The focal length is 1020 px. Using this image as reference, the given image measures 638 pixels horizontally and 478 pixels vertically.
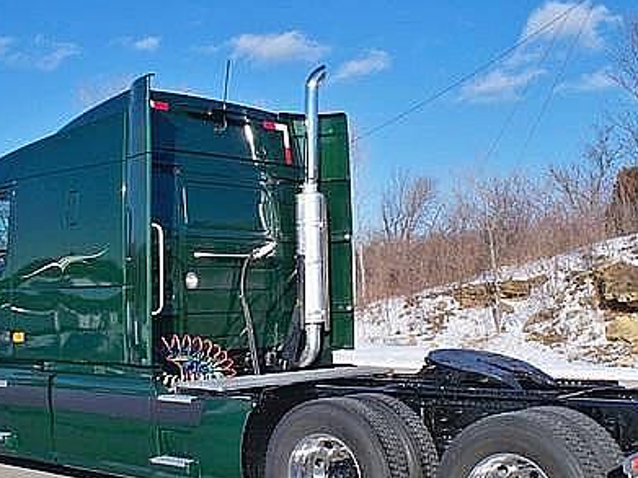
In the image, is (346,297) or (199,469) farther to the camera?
(346,297)

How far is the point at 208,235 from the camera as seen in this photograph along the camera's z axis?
8246 millimetres

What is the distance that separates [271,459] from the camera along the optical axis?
6552 millimetres

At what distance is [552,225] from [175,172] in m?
23.2

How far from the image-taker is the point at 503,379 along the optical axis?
23.1 ft

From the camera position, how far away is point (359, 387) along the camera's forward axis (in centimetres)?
695

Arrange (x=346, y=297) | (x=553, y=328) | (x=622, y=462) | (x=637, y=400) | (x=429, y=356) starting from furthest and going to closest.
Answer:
(x=553, y=328) → (x=346, y=297) → (x=429, y=356) → (x=637, y=400) → (x=622, y=462)

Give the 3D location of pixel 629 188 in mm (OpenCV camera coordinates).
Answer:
(8759, -1428, 28794)

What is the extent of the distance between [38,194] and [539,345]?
19295 mm

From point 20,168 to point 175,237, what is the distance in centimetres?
181

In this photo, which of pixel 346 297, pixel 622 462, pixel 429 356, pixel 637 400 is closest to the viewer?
pixel 622 462

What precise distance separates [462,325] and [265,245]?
849 inches

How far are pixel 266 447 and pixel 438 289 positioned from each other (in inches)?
1026

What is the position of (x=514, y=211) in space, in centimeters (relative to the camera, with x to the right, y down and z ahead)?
(621, -88, 3237)

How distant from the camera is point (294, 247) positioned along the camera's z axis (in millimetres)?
8823

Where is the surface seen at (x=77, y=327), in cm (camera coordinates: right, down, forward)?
(-194, 71, 822)

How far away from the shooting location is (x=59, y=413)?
8.06m

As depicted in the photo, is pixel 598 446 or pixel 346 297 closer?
pixel 598 446

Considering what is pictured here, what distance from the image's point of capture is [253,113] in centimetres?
889

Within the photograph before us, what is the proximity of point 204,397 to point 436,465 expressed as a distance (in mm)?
1813

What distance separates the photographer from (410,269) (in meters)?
34.0

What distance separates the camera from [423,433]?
614 cm

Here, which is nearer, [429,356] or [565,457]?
[565,457]
